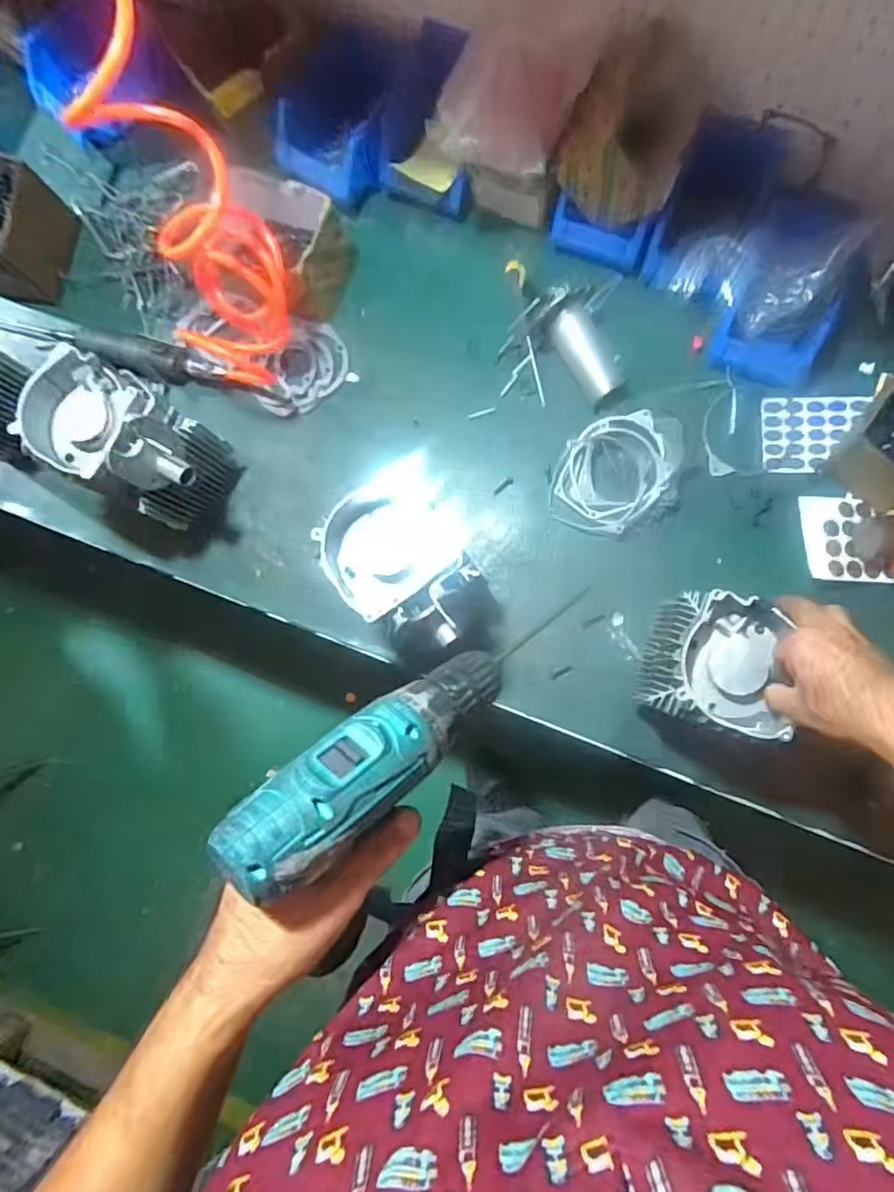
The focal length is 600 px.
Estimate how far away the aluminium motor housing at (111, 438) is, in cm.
69.9
